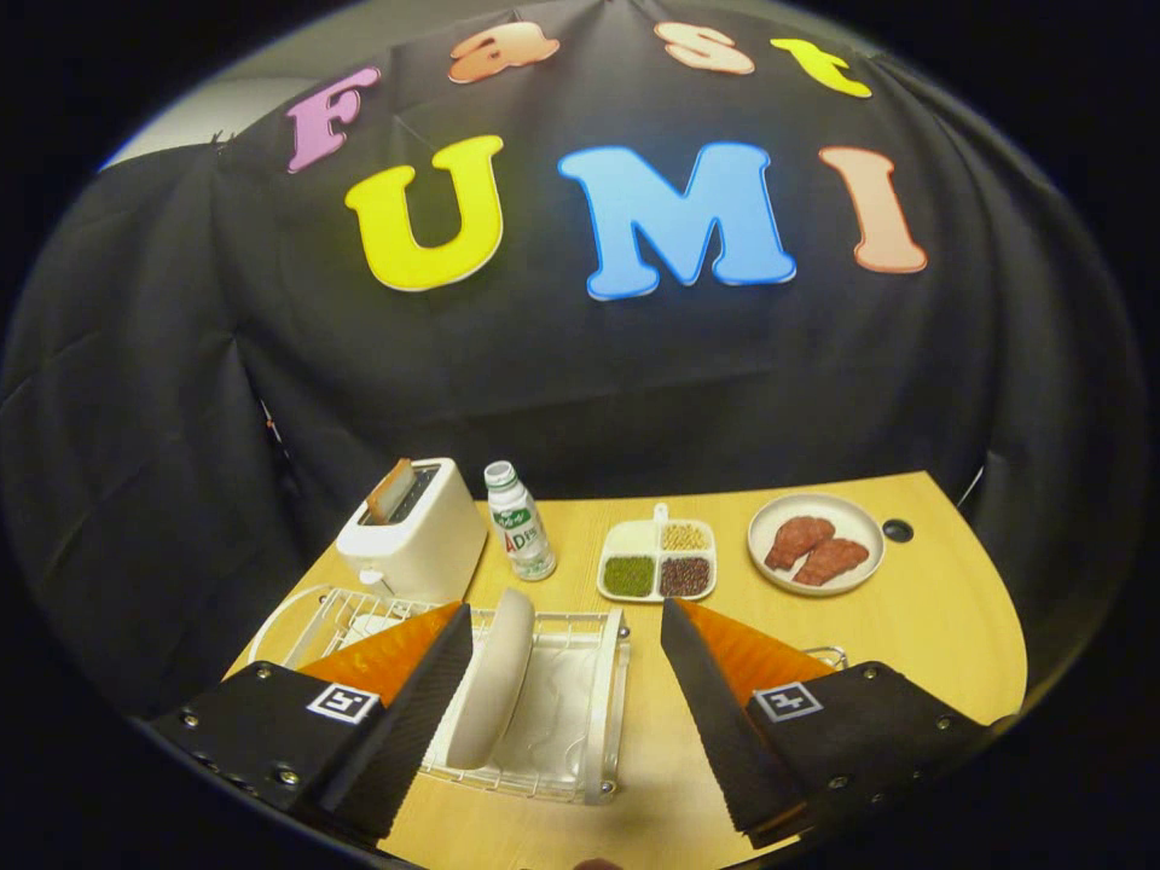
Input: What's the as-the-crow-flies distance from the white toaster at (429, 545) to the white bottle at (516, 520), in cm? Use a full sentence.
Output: The estimated distance from the white bottle at (516, 520) to the white toaster at (429, 545) is 11.3 cm.
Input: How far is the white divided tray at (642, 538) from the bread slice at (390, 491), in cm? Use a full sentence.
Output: The bread slice at (390, 491) lies at a distance from the white divided tray at (642, 538) of about 35.6 cm.
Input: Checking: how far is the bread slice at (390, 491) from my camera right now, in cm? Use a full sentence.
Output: Looking through the camera, the bread slice at (390, 491) is about 47.9 cm away.
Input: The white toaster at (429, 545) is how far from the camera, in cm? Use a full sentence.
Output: The image puts the white toaster at (429, 545) at a depth of 44.2 cm.
